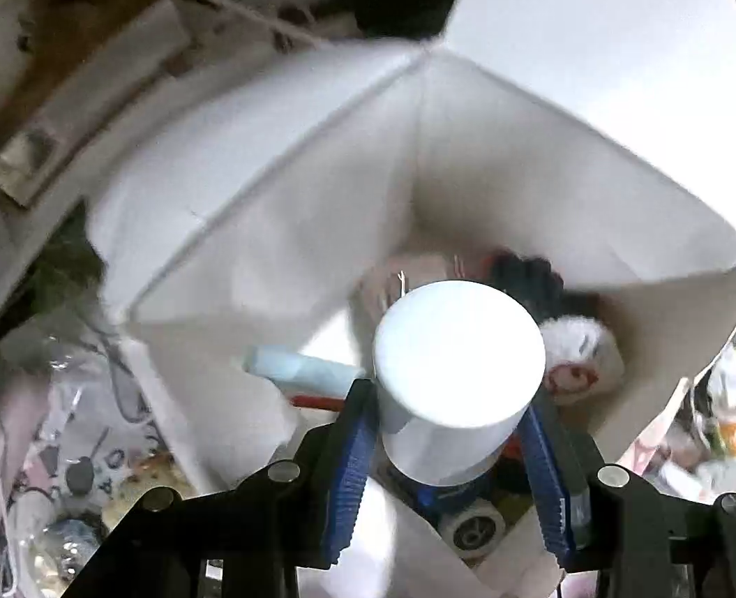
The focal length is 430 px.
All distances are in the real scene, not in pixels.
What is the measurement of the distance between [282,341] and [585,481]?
6.69 inches

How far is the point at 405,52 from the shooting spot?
14.0cm

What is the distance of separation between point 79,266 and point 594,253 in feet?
1.132

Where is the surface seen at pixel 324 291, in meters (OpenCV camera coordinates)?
(-0.022, -0.004, 0.218)

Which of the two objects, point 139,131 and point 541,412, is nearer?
point 541,412

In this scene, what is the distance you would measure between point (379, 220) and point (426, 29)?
0.702 feet

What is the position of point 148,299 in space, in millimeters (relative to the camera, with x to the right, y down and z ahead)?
(-69, 1, 122)

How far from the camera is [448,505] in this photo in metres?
0.164

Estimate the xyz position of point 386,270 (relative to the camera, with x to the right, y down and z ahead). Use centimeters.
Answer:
(1.0, -1.6, 23.5)

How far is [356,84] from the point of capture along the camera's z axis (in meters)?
0.138

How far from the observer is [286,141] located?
133 mm

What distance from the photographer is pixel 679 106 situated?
103 mm

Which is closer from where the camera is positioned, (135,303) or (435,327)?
(435,327)

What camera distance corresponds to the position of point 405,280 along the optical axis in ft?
0.739

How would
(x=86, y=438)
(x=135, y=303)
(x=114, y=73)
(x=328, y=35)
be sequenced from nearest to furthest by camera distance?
(x=135, y=303)
(x=114, y=73)
(x=86, y=438)
(x=328, y=35)

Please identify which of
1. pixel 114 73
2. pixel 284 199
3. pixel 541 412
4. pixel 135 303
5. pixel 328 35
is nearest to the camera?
pixel 541 412

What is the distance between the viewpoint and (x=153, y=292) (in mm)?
123

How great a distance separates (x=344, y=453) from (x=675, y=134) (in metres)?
0.141

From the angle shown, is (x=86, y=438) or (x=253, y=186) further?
(x=86, y=438)

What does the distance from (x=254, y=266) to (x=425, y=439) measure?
0.323 feet

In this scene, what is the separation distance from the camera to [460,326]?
97 mm

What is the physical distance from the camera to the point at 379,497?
0.121m

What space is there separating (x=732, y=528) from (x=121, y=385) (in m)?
0.307
